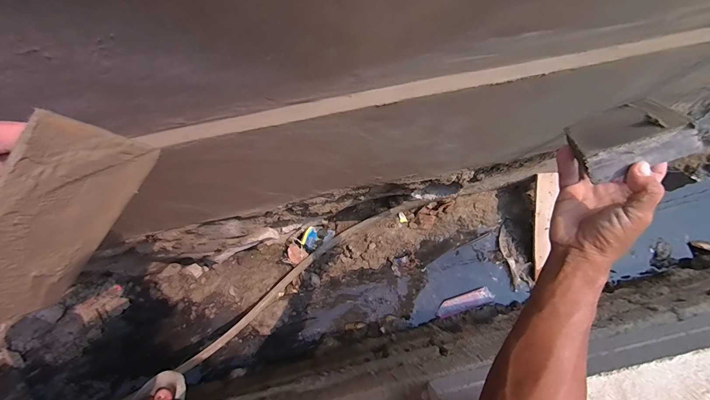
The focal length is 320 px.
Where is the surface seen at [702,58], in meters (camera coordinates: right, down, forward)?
(0.418, -0.170, 0.384)

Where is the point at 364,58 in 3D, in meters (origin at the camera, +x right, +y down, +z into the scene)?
(0.009, -0.132, 0.299)

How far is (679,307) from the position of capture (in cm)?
55.7

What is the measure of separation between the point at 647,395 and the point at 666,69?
393mm

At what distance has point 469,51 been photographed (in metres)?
0.312

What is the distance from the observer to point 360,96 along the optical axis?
0.336 m

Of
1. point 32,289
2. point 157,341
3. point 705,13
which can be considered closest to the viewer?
point 32,289

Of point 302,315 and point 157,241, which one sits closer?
point 157,241

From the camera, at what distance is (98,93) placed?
0.862 feet

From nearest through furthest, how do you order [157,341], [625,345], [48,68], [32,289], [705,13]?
[32,289] < [48,68] < [705,13] < [625,345] < [157,341]

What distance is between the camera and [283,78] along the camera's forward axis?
11.80 inches

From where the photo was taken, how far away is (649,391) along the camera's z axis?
0.381 m

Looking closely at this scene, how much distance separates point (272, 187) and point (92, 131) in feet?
1.025

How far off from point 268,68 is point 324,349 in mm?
719

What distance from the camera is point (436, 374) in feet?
1.702

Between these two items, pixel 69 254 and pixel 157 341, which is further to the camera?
pixel 157 341

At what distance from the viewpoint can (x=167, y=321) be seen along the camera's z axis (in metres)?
0.866

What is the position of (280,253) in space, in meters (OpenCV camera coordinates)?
(-0.215, 0.152, 0.915)

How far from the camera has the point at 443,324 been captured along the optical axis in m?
0.841

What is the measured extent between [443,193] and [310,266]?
16.39 inches

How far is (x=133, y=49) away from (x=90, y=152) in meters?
0.115

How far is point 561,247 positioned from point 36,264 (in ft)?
1.397

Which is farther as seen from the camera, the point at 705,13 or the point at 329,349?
the point at 329,349
